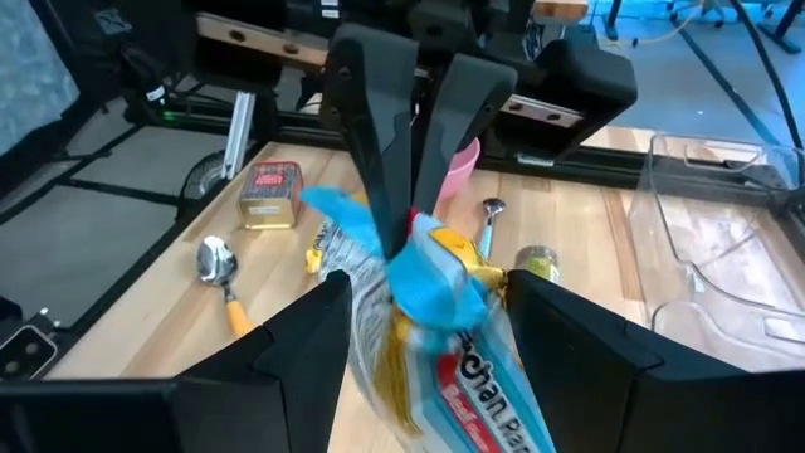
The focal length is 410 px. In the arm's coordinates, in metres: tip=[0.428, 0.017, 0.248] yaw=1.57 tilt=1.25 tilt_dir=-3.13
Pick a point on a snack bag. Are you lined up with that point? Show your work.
Snack bag: pixel (440, 376)
Going straight down, the gripper lands at: (440, 294)
Gap right in the picture ≈ 0.000 m
Gap up in the picture ≈ -0.012 m
Picture right, in the arm's axes = (cos(yaw), sin(yaw)) = (cos(1.57), sin(1.57)) = (0.001, 1.000)
Picture up, in the arm's axes = (-sin(yaw), cos(yaw)) = (-1.000, 0.001)
Move = gap right × picture right + gap up × picture up = 0.000 × (0.001, 1.000) + (-0.012) × (-1.000, 0.001) = (0.012, 0.000) m
New position = tip + move = (0.428, 0.017) + (0.012, 0.000) = (0.440, 0.017) m
Length of the move = √(0.012² + 0.000²) = 0.012 m
Lined up (within 0.02 m)? 0.012 < 0.02, so yes
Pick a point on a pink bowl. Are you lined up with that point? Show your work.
Pink bowl: pixel (459, 178)
Going straight down, the gripper lands at: (440, 294)
Gap right in the picture ≈ 0.052 m
Gap up in the picture ≈ 0.354 m
Picture right, in the arm's axes = (cos(yaw), sin(yaw)) = (cos(1.57), sin(1.57)) = (0.001, 1.000)
Picture up, in the arm's axes = (-sin(yaw), cos(yaw)) = (-1.000, 0.001)
Move = gap right × picture right + gap up × picture up = 0.052 × (0.001, 1.000) + 0.354 × (-1.000, 0.001) = (-0.354, 0.052) m
New position = tip + move = (0.428, 0.017) + (-0.354, 0.052) = (0.074, 0.069) m
Length of the move = √((-0.354)² + 0.052²) = 0.358 m
Lined up (within 0.02 m)? 0.358 ≥ 0.02, so no
